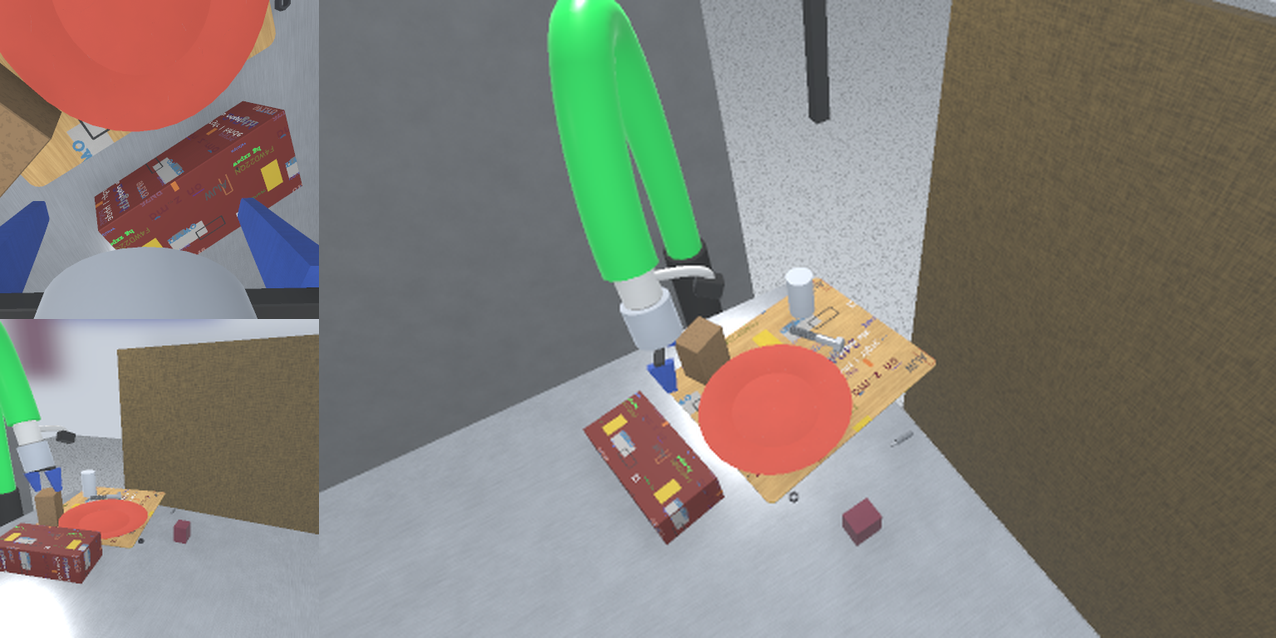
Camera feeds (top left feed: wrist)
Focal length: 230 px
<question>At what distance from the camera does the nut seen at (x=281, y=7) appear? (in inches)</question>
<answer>Estimated at 9.2 in.</answer>
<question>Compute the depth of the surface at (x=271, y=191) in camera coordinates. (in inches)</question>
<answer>I'd estimate 9.9 in.</answer>
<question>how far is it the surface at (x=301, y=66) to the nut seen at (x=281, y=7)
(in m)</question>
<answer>About 0.074 m.</answer>
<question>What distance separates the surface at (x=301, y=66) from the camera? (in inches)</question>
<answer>Estimated at 10.9 in.</answer>
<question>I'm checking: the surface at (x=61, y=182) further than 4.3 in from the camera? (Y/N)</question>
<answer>Y.</answer>
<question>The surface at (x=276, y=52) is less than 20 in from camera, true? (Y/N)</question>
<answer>Y.</answer>
